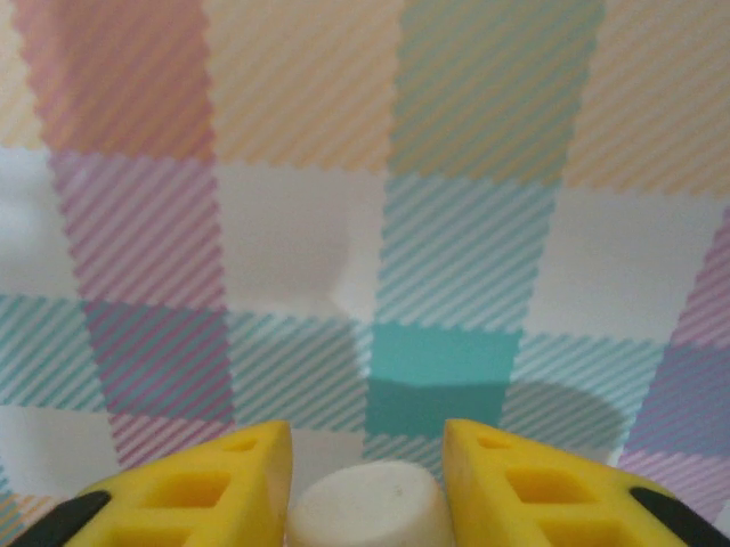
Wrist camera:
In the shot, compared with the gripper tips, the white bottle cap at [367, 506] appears lower.
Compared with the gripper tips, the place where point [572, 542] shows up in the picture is lower.
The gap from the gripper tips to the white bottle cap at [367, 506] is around 12mm.
